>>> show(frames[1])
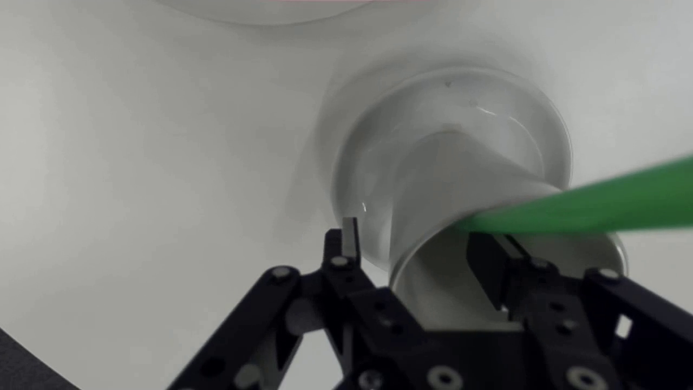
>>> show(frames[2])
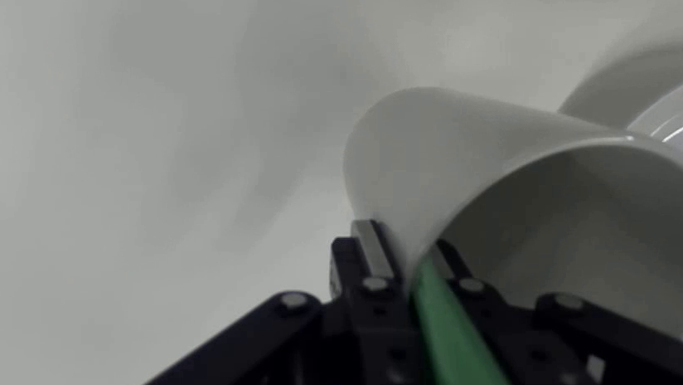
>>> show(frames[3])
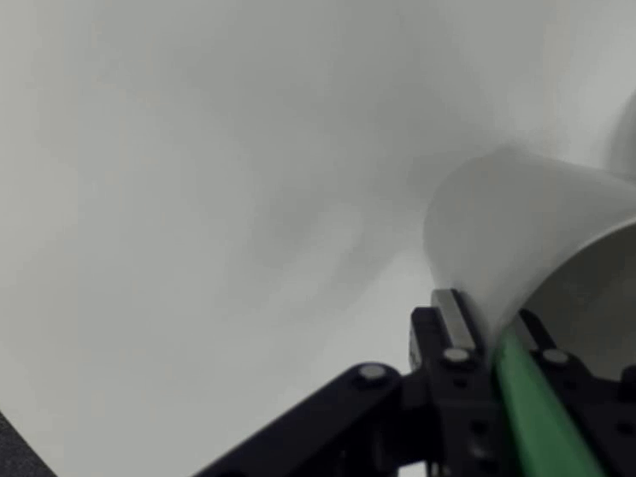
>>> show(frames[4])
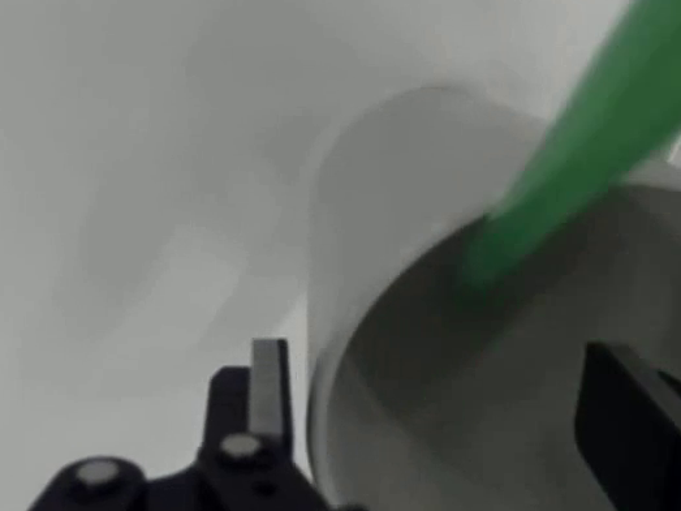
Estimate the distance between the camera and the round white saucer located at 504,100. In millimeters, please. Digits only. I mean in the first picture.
237
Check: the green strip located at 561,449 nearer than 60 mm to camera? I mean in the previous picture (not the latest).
No
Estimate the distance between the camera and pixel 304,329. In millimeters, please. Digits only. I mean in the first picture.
119
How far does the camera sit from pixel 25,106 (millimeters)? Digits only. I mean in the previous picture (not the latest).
262
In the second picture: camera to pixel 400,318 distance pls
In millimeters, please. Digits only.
119
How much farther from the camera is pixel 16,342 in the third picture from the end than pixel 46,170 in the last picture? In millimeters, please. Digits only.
60
